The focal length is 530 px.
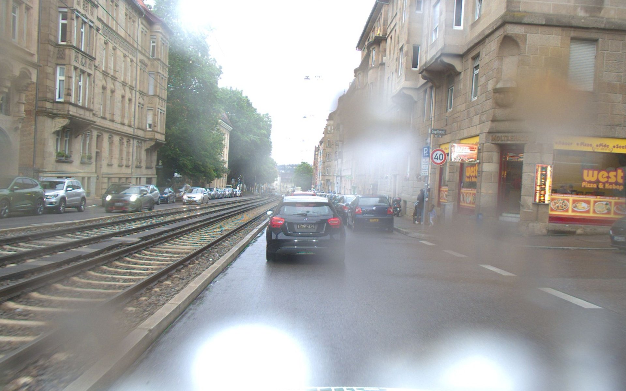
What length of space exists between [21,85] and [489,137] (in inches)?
991

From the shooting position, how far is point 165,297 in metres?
7.50

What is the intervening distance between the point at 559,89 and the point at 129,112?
134 feet

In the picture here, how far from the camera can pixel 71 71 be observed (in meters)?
34.1

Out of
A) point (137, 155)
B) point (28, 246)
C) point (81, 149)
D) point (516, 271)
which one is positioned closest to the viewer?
point (516, 271)

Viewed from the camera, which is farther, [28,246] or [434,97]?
[434,97]

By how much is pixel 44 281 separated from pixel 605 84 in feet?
60.3

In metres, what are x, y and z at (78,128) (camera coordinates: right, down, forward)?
(-17.08, -4.33, 37.49)

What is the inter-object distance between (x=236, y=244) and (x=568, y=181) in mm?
16087

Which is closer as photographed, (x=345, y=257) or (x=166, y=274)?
(x=166, y=274)

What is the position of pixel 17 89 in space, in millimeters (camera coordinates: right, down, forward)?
(-16730, -5452, 29258)

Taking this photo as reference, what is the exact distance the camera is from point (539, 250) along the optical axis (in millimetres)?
15055

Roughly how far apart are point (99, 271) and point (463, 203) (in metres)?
16.8

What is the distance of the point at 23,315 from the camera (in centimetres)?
635

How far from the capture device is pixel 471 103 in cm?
2181

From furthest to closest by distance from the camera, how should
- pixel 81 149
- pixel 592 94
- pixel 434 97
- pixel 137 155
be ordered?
pixel 137 155 → pixel 81 149 → pixel 434 97 → pixel 592 94

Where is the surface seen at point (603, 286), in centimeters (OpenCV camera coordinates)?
(481, 152, 886)

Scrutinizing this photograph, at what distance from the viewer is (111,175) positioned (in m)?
44.7

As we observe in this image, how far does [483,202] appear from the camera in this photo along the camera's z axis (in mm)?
19762

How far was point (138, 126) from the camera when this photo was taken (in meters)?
51.4

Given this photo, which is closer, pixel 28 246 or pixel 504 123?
pixel 28 246

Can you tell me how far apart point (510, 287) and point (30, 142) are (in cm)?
3267

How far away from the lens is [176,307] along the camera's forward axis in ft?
20.5
